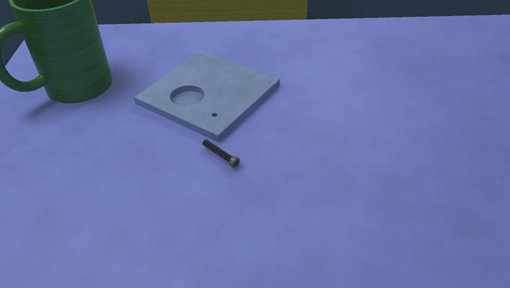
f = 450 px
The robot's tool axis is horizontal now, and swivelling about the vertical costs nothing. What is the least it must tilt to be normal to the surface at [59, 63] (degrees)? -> 0 degrees.
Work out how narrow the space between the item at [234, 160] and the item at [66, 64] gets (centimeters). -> 13cm.
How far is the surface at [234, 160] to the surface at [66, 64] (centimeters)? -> 18cm.
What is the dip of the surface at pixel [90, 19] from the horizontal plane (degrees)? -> 90 degrees.
